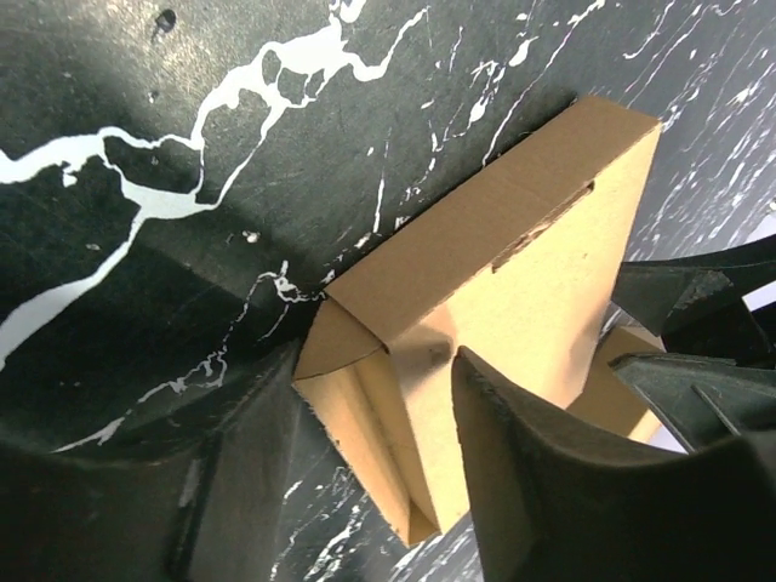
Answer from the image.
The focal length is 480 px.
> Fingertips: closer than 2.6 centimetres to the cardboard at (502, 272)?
no
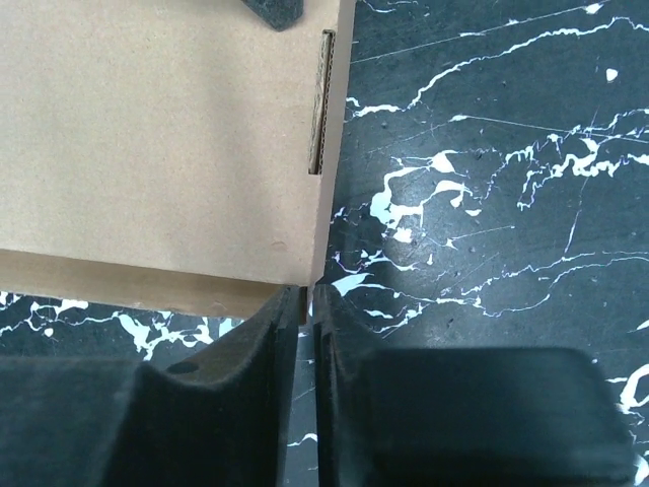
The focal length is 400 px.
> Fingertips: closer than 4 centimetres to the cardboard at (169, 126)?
no
